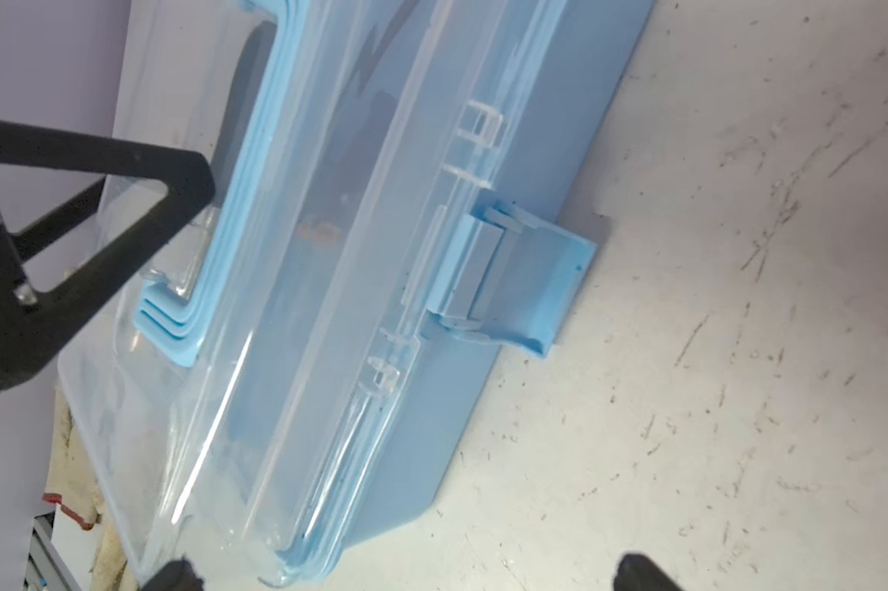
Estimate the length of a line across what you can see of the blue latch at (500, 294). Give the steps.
Real span ≈ 4.5 cm
Edges: (479, 341), (535, 217)
Span in the image = √((535 - 479)² + (341 - 217)²) = 136 px
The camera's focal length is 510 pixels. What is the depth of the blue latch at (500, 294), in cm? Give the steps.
Distance = focal length × real span / span in the image = 510 × 4.5 / 136 = 16.9 cm
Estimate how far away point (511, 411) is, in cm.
22.6
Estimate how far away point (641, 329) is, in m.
0.20
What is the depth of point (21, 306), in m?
0.15
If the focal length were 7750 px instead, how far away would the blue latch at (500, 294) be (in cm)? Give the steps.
Distance = focal length × real span / span in the image = 7750 × 4.5 / 136 = 256.4 cm
